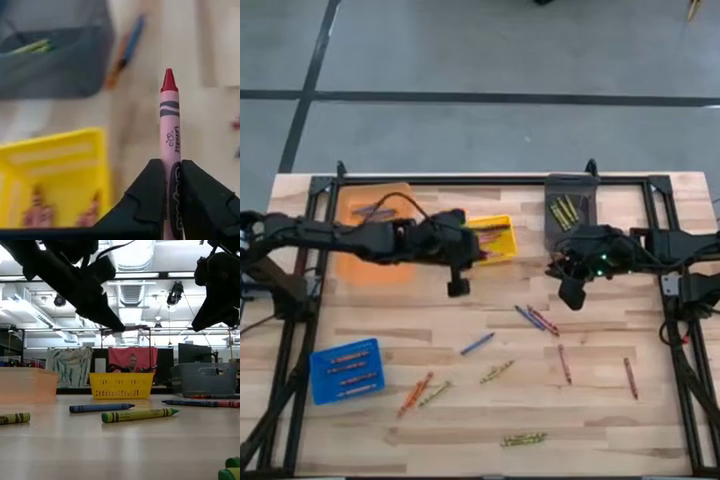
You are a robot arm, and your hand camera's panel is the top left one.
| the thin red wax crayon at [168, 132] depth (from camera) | 10.6 cm |
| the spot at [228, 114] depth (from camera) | 26.5 cm |
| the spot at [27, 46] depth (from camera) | 39.3 cm |
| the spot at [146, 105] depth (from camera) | 29.7 cm |
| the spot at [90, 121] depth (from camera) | 30.6 cm |
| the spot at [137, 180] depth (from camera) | 8.5 cm |
